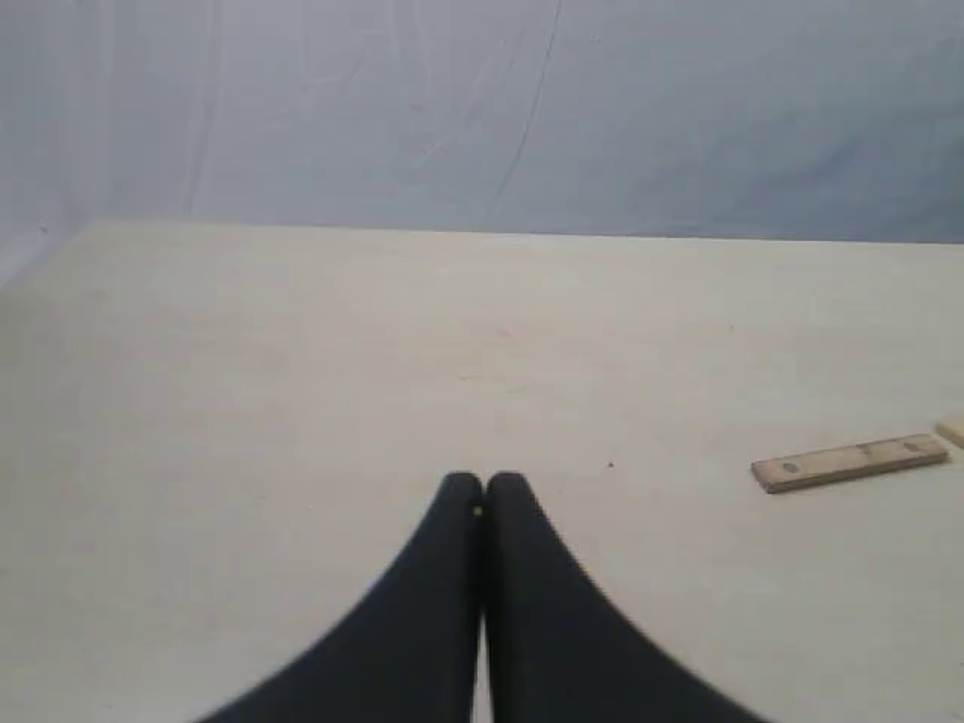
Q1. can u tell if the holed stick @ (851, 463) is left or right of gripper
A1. right

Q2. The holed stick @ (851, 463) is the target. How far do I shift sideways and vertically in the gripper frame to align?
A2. right by 200 mm / down by 139 mm

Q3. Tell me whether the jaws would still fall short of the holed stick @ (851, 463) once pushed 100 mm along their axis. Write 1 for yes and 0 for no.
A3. 1

